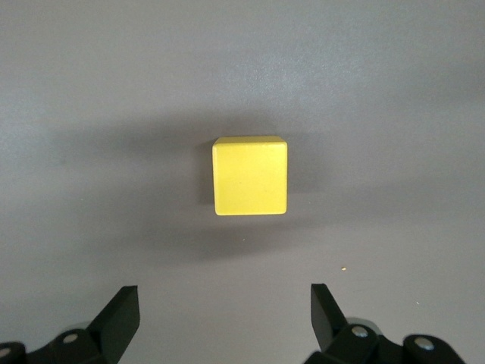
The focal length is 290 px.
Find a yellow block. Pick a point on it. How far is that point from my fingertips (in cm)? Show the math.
Where the fingertips would meet: pixel (224, 290), depth ≈ 16.4 cm
Yellow block: pixel (250, 164), depth ≈ 19.5 cm
Forward = object depth − fingertip depth = 19.5 − 16.4 = 3.1 cm
Right of the fingertips ≈ 1.5 cm
Down from the fingertips ≈ -7.2 cm
Total distance = √(forward² + right² + down²) = √(3.1² + 1.5² + (-7.2)²) = 8.0 cm
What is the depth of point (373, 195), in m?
0.248
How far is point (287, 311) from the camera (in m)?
0.276
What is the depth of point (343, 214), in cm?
25.2
